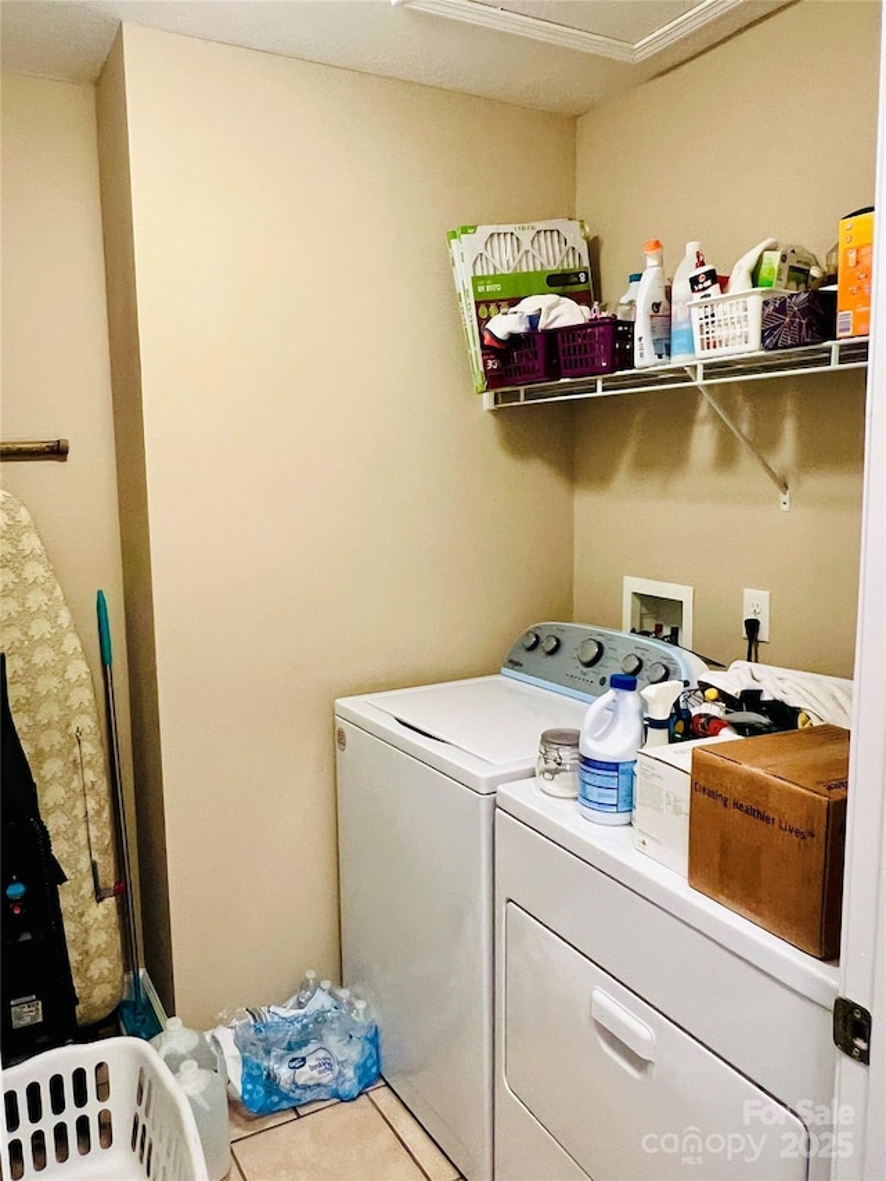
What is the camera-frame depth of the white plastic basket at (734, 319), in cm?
163.8
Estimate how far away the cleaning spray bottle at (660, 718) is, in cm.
143.1
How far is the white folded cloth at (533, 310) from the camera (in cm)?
206.8
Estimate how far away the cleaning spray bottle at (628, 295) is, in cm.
195.2
